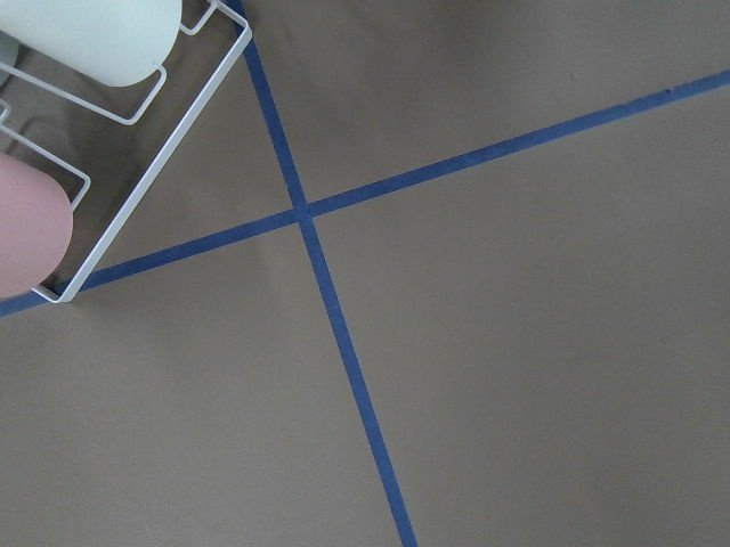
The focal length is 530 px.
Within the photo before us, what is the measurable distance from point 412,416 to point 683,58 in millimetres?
311

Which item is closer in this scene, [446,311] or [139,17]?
[139,17]

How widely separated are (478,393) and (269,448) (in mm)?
148

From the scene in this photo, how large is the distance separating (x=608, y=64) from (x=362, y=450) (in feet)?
1.04

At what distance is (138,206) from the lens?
0.36 meters

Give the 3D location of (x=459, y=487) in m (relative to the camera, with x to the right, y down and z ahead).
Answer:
(0.065, 0.145, 0.366)

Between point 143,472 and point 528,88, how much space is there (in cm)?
37.5

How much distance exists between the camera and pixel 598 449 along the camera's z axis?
0.37 meters

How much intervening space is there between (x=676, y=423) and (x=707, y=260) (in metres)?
0.12

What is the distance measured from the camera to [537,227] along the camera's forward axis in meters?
0.37

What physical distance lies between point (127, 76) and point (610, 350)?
345mm

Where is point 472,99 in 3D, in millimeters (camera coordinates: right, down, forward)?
(74, -122, 365)

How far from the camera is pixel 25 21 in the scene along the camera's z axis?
228mm

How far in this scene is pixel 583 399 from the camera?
0.37m

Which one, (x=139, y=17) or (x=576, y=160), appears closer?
(x=139, y=17)

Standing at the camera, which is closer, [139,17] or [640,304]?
[139,17]

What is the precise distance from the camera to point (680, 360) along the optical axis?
366 mm

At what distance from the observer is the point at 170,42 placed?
0.892 feet

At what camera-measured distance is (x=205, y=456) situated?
1.195 ft

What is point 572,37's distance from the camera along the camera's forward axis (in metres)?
0.37

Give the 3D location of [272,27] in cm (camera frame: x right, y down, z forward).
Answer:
(-6.4, -17.1, 36.4)
